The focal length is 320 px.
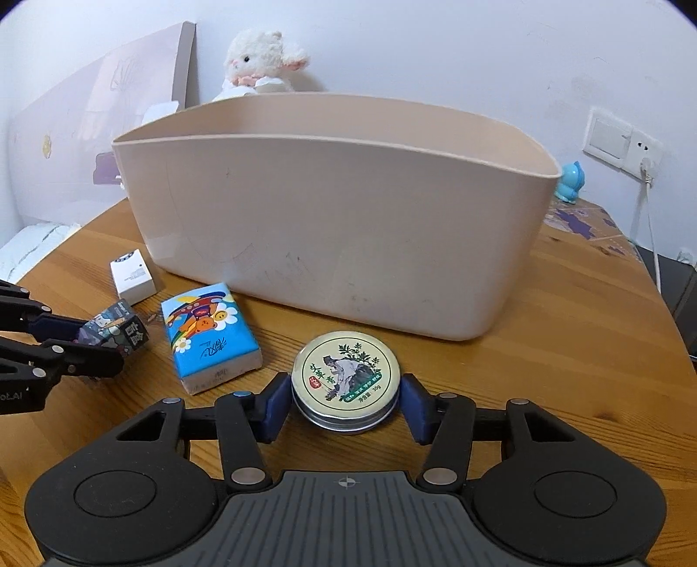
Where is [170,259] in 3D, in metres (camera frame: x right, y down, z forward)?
(-0.133, -0.034, 0.216)

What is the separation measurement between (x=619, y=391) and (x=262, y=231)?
0.263 metres

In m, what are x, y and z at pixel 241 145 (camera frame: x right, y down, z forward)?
(-0.048, -0.072, 0.128)

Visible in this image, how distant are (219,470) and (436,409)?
10.7 centimetres

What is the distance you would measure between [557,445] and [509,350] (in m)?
0.150

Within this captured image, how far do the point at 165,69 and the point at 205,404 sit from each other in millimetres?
700

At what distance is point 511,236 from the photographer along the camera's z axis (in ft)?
0.434

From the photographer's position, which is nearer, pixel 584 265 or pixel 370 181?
pixel 370 181

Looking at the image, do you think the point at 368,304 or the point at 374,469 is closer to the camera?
the point at 374,469

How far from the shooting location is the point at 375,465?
142mm

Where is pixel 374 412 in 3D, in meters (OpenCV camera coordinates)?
(0.010, 0.042, 0.123)

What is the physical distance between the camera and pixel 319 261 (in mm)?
169

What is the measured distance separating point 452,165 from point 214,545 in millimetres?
134

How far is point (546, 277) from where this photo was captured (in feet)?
0.865

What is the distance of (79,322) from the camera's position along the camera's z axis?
0.503 ft

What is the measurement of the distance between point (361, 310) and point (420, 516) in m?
0.146

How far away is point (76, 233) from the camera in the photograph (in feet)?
1.004

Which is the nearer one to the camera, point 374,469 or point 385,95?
point 374,469

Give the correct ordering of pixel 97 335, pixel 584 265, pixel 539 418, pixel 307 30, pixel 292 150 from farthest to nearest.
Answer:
pixel 307 30 → pixel 584 265 → pixel 97 335 → pixel 292 150 → pixel 539 418

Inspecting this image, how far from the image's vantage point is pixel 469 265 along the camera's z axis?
0.147 metres

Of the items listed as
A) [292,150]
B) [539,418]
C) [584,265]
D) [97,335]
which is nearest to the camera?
[539,418]

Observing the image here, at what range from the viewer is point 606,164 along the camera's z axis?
1.314 feet

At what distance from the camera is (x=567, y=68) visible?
32.9 cm
